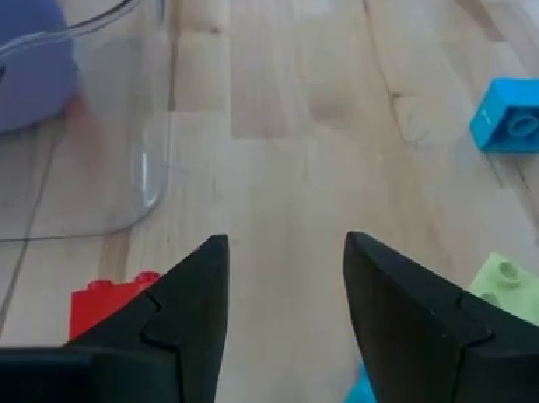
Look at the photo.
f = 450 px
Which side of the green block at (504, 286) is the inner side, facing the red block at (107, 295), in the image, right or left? left
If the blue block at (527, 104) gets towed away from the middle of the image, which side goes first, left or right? right
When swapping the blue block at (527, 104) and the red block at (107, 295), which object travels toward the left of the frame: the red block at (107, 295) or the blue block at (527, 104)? the blue block
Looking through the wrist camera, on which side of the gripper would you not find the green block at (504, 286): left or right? left
